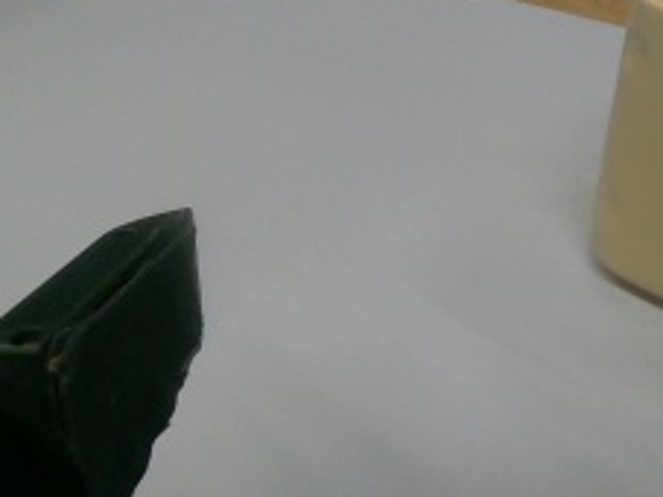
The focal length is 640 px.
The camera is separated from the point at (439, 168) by 12in.
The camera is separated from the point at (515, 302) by 9in.
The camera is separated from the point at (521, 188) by 11in.
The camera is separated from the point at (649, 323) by 9in.
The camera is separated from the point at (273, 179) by 12in.
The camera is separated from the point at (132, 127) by 14in.
